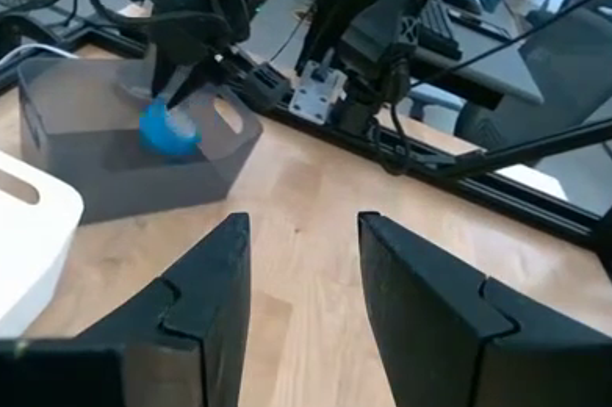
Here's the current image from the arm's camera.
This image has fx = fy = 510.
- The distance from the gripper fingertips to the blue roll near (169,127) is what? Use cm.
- 41.0 cm
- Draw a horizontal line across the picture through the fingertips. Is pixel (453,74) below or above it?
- above
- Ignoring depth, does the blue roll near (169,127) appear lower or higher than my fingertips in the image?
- higher
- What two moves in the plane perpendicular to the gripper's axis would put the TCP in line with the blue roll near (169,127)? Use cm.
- left 9.8 cm, then down 10.5 cm
